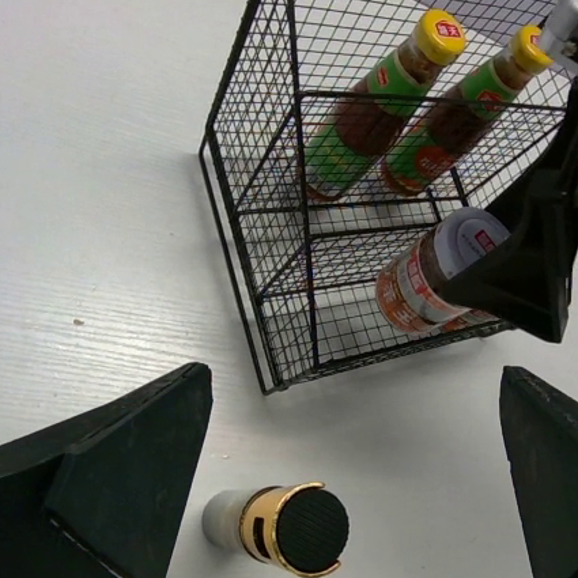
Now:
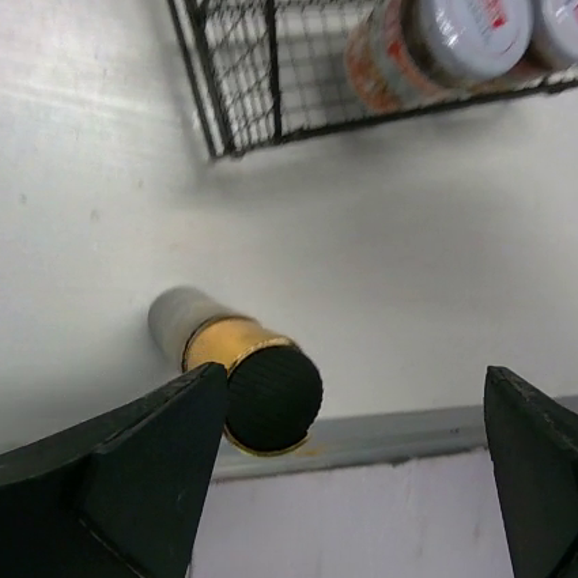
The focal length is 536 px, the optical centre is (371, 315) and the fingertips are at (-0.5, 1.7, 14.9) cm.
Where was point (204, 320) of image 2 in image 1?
[253, 495]
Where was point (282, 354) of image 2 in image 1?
[318, 494]
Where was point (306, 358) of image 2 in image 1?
[335, 498]
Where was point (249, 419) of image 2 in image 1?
[295, 542]
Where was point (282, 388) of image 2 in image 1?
[319, 520]
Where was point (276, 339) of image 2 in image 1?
[313, 483]
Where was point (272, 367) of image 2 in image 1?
[311, 504]
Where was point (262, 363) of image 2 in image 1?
[304, 500]
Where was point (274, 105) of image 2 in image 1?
[312, 347]
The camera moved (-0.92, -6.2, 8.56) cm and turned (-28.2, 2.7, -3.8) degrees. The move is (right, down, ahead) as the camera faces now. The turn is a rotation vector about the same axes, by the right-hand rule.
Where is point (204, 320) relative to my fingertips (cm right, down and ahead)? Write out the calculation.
In image 1: (253, 495)
Lens distortion: small
Corrected for the turn = (253, 495) rotated by (28.2, -2.7, 3.8) degrees = (228, 216)
Disparity in y = 216 - 320 = -104 px
Pixels from centre = 216 - 315 = -99 px
Depth = (focal length × move down - pixels from centre × move ahead) / disparity = (536 × (-6.2) - (-99) × 8.56) / (-104) = (-3323.2 - (-847.44)) / (-104) = -2475.76 / (-104) = 23.8 cm
Right of the camera = (x - centre x) × depth / focal length = (204 - 371) × 23.8 / 536 = -7.4 cm
Down from the camera = (y - centre y) × depth / focal length = (320 - 315) × 23.8 / 536 = 0.2 cm
Offset = (right, down, depth) - fingertips = (-7.4, 0.2, 23.8) - (-0.5, 1.7, 14.9) = (-6.9, -1.5, 8.9) cm
Between the fingers? no
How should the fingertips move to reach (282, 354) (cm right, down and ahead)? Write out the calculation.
In image 1: (318, 494)
Lens distortion: small
Corrected for the turn = (318, 494) rotated by (28.2, -2.7, 3.8) degrees = (292, 219)
Disparity in y = 219 - 354 = -135 px
Pixels from centre = 219 - 315 = -96 px
Depth = (focal length × move down - pixels from centre × move ahead) / disparity = (536 × (-6.2) - (-96) × 8.56) / (-135) = (-3323.2 - (-821.76)) / (-135) = -2501.44 / (-135) = 18.5 cm
Right of the camera = (x - centre x) × depth / focal length = (282 - 371) × 18.5 / 536 = -3.1 cm
Down from the camera = (y - centre y) × depth / focal length = (354 - 315) × 18.5 / 536 = 1.3 cm
Offset = (right, down, depth) - fingertips = (-3.1, 1.3, 18.5) - (-0.5, 1.7, 14.9) = (-2.6, -0.4, 3.6) cm
Between the fingers? no
